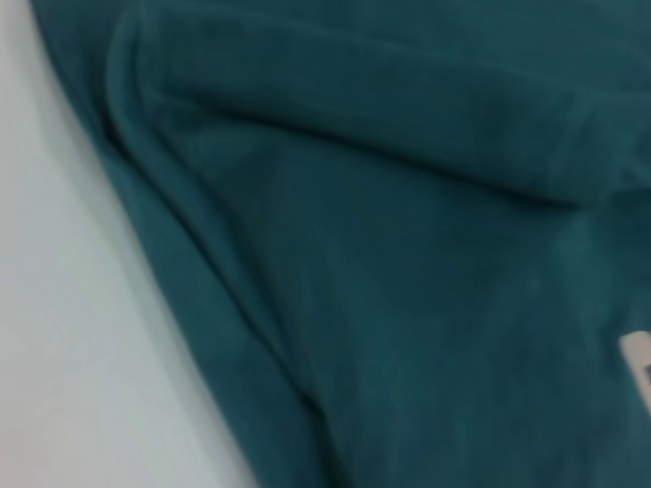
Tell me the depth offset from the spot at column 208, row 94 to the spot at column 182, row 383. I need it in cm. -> around -4.9 cm
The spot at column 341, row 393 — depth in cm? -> around 25.2 cm
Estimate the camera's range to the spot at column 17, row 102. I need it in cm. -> around 26.3 cm
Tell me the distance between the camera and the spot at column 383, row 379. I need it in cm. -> around 25.8 cm
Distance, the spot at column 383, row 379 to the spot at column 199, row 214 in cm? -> around 8.1 cm
